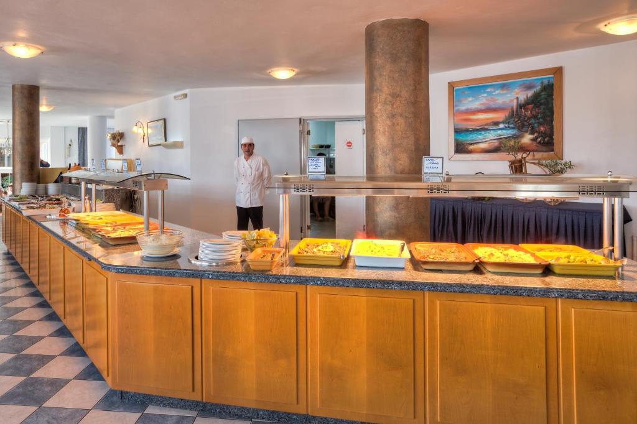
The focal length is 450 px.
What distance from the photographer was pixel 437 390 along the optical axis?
214 cm

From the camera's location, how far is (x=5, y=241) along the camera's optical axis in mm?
6945

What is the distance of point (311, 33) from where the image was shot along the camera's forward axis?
4.56m

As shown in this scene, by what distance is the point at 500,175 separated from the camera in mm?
2816

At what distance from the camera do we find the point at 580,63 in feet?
17.4

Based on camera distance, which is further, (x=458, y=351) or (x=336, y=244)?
(x=336, y=244)

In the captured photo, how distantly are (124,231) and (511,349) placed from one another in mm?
2710

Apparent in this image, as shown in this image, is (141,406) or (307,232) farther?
(307,232)

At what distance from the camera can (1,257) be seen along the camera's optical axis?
21.8 ft

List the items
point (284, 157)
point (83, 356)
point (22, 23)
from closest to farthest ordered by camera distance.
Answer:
point (83, 356)
point (22, 23)
point (284, 157)

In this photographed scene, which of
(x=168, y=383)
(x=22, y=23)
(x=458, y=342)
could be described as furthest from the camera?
(x=22, y=23)

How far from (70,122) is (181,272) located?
13422 millimetres

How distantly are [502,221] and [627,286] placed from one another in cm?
339

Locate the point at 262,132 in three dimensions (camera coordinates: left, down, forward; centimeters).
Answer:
(94, -133, 751)

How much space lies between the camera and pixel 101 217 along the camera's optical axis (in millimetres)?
4094

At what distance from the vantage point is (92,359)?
116 inches

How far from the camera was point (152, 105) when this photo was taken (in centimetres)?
890

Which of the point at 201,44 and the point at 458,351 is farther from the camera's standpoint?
the point at 201,44

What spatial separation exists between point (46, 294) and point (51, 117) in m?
9.90

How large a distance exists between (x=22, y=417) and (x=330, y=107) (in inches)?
228

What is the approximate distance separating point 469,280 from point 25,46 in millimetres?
5322

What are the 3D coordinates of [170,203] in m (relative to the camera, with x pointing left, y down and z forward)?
(2.83, -0.16, 8.59)

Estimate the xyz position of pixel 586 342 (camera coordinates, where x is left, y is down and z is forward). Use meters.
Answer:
(-1.18, 0.57, 1.97)
